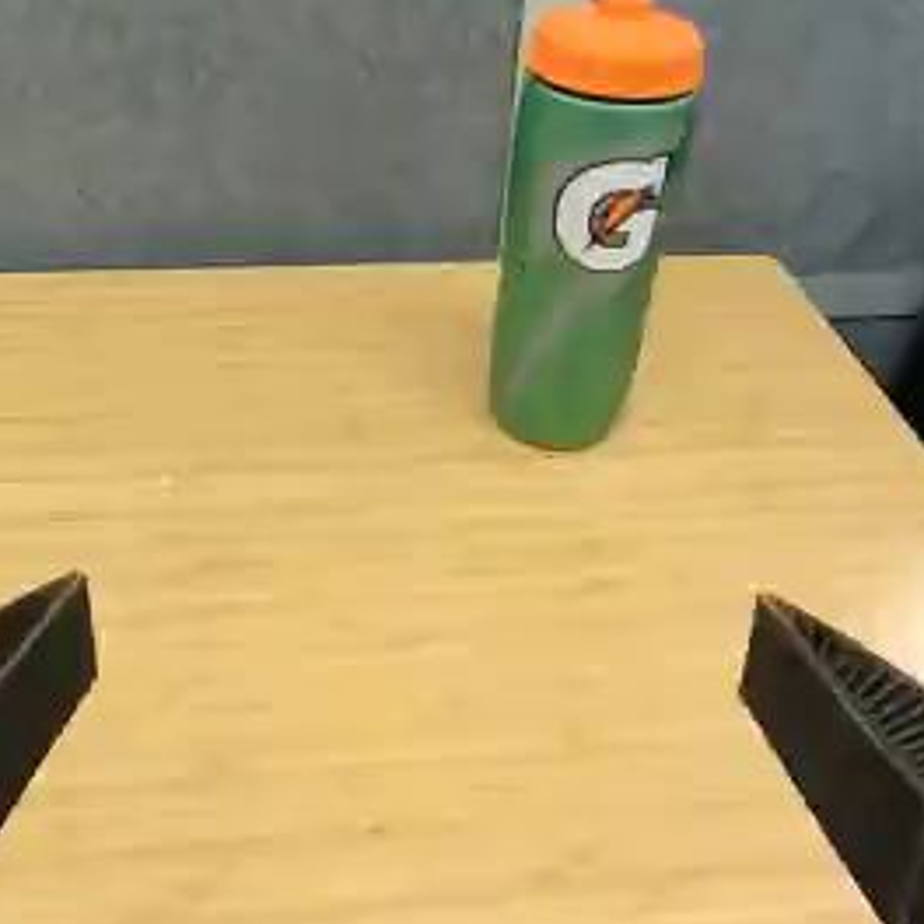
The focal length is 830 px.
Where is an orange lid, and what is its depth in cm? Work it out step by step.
Position in the image: (614, 50)
Opposite edges: (533, 36), (698, 36)
Span in pixels = 698 − 533 = 165 px
True span ≈ 6.3 cm
Distance = focal length × true span / span in pixels = 830 × 6.3 / 165 = 31.7 cm
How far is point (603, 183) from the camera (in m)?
0.338
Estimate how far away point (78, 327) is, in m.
0.503
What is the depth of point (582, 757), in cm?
31.4
